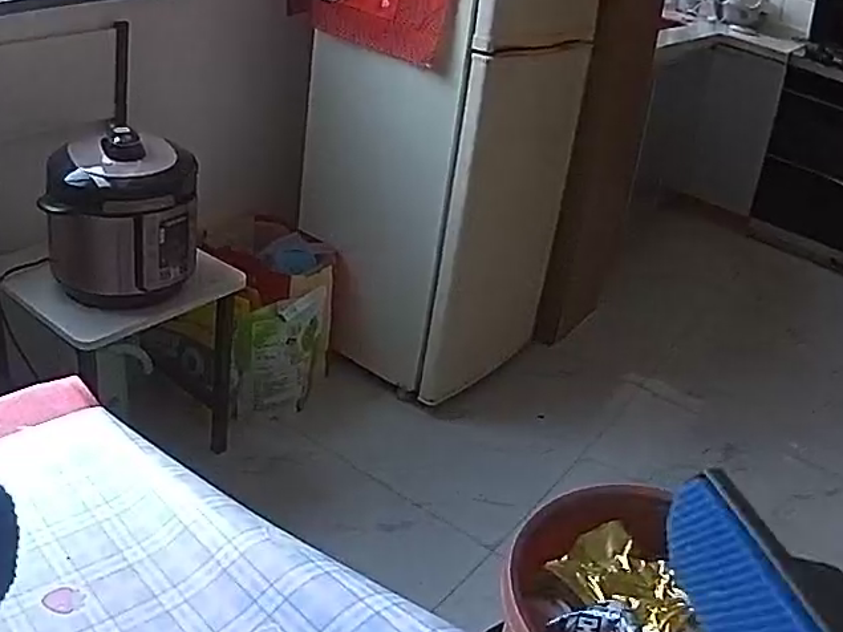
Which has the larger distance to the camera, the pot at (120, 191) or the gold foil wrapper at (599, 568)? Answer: The pot
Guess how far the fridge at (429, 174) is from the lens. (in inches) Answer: Approximately 68.3 in
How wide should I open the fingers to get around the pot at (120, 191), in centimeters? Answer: Approximately 25.4 cm
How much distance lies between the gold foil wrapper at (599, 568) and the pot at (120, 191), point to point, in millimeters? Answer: Approximately 955 mm
